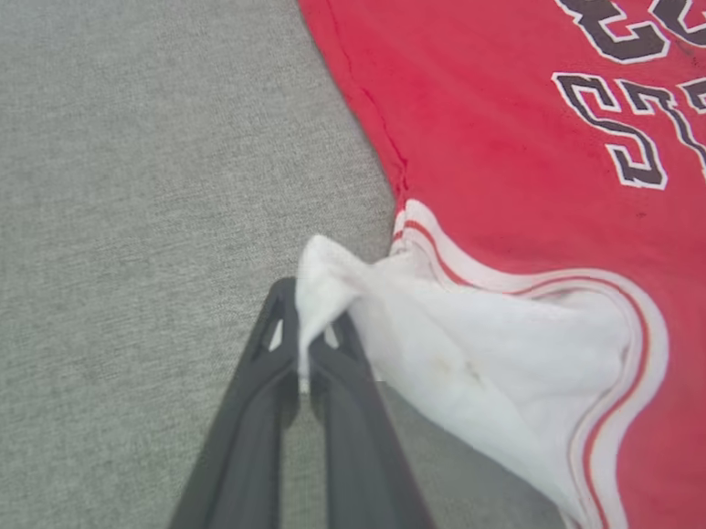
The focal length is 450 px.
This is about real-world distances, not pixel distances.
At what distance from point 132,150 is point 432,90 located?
137mm

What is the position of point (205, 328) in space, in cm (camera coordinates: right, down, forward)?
(-5.3, 2.3, 15.7)

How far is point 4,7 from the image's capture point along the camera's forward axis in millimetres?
237

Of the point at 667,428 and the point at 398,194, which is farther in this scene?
the point at 398,194

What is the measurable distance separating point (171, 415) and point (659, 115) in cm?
24.4

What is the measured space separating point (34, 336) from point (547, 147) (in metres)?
0.218

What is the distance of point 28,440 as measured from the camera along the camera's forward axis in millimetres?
139

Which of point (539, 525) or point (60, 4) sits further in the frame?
point (60, 4)

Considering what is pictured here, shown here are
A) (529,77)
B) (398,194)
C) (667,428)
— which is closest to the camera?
(667,428)

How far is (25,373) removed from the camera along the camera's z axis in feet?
0.481

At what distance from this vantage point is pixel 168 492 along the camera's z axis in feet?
0.452

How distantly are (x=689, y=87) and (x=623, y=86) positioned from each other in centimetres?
3.5

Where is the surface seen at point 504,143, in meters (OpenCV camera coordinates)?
(0.065, -0.053, 0.196)

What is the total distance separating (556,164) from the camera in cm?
19.3

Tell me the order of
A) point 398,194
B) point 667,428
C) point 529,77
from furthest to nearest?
point 529,77 > point 398,194 > point 667,428

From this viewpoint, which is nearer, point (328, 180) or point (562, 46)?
point (328, 180)

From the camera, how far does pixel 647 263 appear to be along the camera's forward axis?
17.4 cm

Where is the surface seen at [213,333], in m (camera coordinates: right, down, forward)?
(-0.050, 0.025, 0.157)

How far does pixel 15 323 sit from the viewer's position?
6.02 inches

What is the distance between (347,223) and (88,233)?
10.3 centimetres

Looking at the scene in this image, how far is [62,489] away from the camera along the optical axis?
0.135 m

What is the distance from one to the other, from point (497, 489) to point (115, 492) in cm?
12.4

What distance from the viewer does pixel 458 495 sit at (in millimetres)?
147
